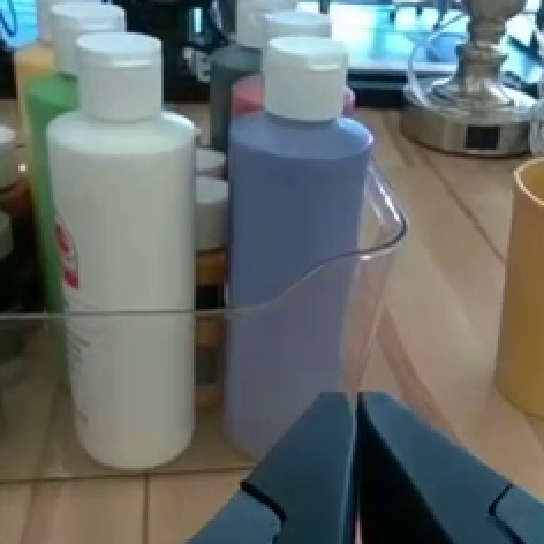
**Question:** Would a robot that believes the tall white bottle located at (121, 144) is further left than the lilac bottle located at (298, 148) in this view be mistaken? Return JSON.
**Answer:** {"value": "no"}

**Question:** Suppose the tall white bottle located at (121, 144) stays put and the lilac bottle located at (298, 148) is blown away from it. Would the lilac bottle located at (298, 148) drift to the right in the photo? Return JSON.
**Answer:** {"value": "yes"}

